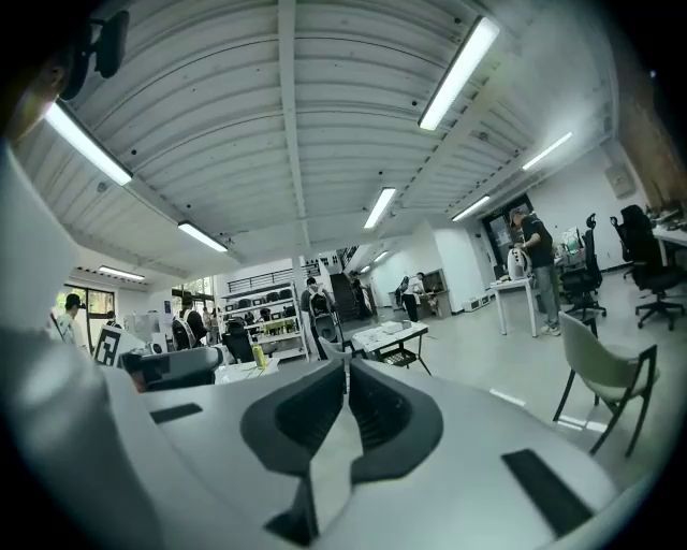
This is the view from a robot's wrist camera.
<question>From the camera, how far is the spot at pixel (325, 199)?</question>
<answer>9.0 feet</answer>
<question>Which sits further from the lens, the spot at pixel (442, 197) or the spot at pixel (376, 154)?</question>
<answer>The spot at pixel (442, 197)</answer>
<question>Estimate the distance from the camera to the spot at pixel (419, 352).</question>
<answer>5.0 feet</answer>
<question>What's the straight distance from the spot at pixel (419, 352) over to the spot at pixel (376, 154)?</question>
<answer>8.5 feet</answer>
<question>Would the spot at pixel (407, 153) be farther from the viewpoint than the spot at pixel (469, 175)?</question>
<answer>No</answer>
